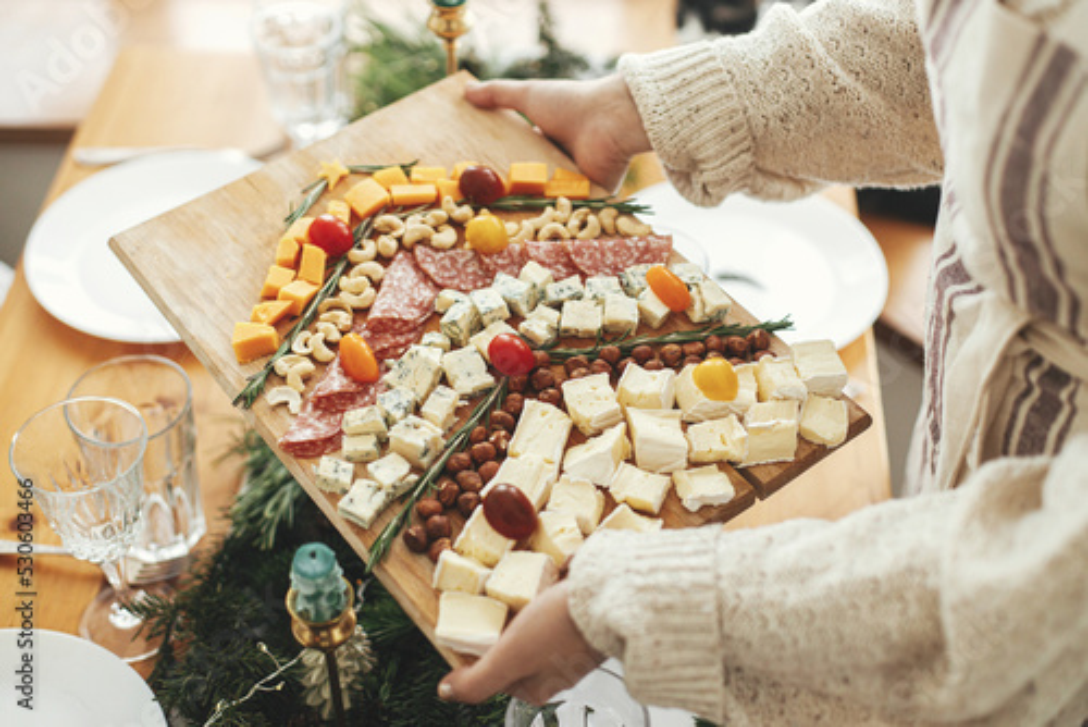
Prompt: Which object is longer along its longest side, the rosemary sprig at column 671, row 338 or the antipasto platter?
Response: the antipasto platter

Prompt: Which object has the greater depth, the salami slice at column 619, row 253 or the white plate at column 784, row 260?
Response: the white plate

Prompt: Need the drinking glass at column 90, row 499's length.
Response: around 15.4 centimeters

